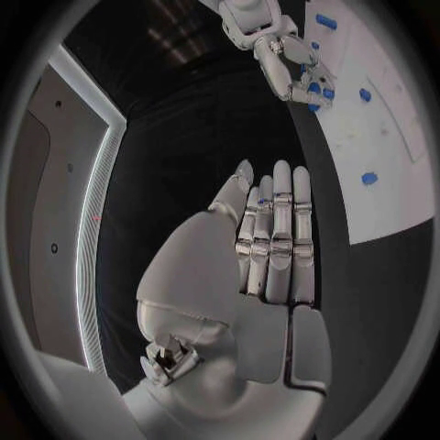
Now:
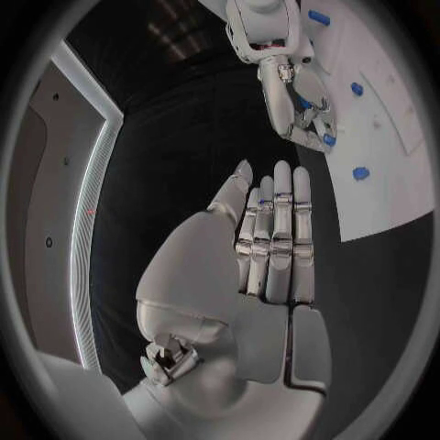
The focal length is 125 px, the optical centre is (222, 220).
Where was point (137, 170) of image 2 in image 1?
[142, 176]
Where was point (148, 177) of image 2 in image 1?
[153, 182]
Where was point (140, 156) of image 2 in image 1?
[144, 161]
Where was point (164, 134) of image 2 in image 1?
[167, 138]
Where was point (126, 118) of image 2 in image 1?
[130, 124]
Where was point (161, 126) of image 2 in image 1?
[164, 131]
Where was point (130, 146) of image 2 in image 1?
[134, 151]
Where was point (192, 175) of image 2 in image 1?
[196, 179]
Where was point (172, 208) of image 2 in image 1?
[178, 213]
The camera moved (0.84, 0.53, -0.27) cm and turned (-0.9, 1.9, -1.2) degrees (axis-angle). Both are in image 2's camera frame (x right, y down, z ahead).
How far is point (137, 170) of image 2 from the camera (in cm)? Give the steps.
In image 1: (142, 176)
Lens distortion: too large to triangulate
Estimated depth ≈ 82.5 cm
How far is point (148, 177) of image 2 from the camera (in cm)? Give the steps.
In image 1: (153, 182)
Lens distortion: too large to triangulate
Estimated depth ≈ 78.6 cm
